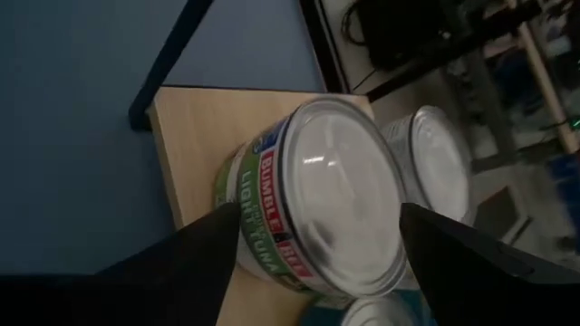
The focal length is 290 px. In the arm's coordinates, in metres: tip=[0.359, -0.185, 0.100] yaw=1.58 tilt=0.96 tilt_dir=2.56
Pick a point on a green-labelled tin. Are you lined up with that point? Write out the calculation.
Green-labelled tin: at (318, 204)
Where the gripper would land, going straight down: (320, 216)
Offset right in the image ≈ 0.000 m
Offset up in the image ≈ 0.004 m
Image right, in the arm's axes = (cos(yaw), sin(yaw)) = (cos(1.58), sin(1.58)) = (-0.009, 1.000)
Image up, in the arm's axes = (-sin(yaw), cos(yaw)) = (-1.000, -0.009)
Move = offset right × image right + offset up × image up = 0.000 × (-0.009, 1.000) + 0.004 × (-1.000, -0.009) = (-0.004, 0.000) m
New position = tip + move = (0.359, -0.185) + (-0.004, 0.000) = (0.355, -0.185) m
Distance to move = √((-0.004)² + 0.000²) = 0.004 m
Lined up (within 0.02 m)? 0.004 < 0.02, so yes
